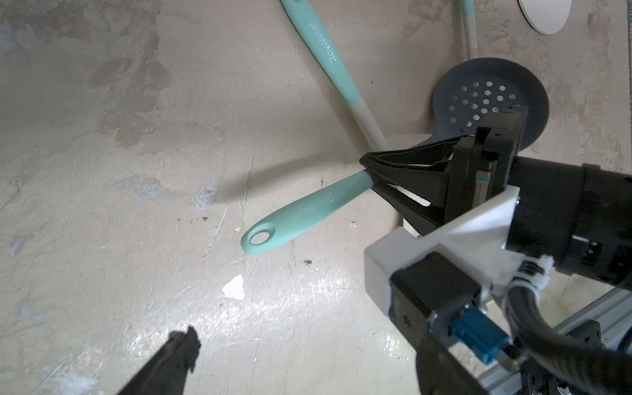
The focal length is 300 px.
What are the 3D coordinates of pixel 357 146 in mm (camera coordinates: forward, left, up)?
(281, -38, 46)

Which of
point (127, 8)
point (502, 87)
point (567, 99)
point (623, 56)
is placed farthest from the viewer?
point (623, 56)

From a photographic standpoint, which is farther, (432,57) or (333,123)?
(432,57)

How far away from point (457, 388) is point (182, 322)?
0.639 ft

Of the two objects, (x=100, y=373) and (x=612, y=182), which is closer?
(x=612, y=182)

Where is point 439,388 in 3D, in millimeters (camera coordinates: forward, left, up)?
(91, -34, -50)

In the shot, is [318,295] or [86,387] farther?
[318,295]

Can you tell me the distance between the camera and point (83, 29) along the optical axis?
0.583 ft

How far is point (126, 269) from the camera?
7.89 inches

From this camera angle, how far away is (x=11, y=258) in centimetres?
17.2

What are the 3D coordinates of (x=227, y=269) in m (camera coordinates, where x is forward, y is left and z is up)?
(0.233, 0.068, -0.050)

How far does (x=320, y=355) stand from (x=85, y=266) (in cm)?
19.5

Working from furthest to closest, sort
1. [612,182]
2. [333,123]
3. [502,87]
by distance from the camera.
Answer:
[502,87]
[333,123]
[612,182]

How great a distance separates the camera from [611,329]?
0.549 m

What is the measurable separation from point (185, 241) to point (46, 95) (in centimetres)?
11.8

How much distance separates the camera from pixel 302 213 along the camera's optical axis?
0.210 meters

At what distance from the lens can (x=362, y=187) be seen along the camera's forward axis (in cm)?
23.5

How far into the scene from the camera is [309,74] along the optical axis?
9.95 inches

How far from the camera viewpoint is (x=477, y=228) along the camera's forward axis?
0.170 m

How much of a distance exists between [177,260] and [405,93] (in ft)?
0.824

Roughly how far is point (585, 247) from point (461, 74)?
19.7 centimetres

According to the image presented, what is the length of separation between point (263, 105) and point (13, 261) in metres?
0.180

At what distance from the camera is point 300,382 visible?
27.0cm
